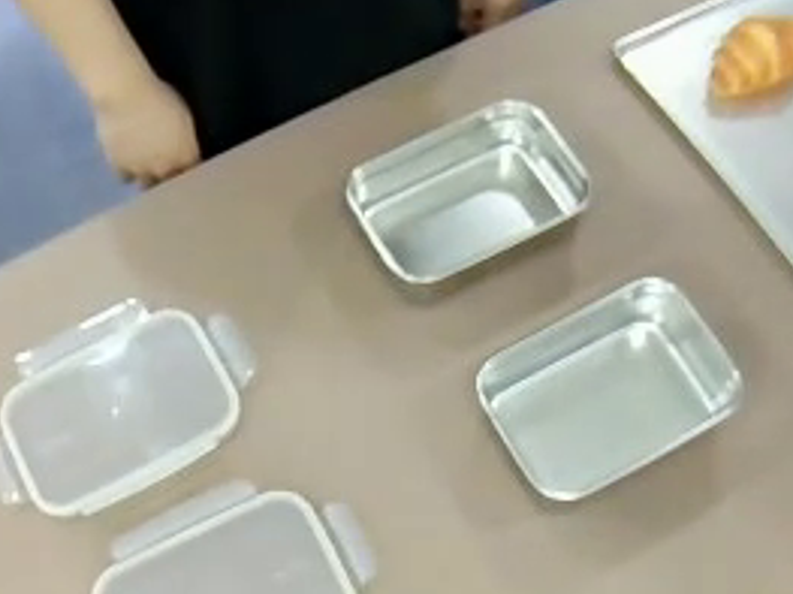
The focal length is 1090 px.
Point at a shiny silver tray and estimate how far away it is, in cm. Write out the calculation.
Position in the image: (489, 182)
Edge pixels: (368, 239), (564, 146)
Size in the image = √((564 - 368)² + (239 - 146)²) = 217 px
True size ≈ 18.8 cm
Depth = focal length × true size / size in the image = 1090 × 18.8 / 217 = 94.4 cm
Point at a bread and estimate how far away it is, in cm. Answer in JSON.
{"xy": [764, 55], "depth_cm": 89.2}
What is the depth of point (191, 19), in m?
0.923
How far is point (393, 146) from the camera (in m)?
0.957
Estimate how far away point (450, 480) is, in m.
0.829
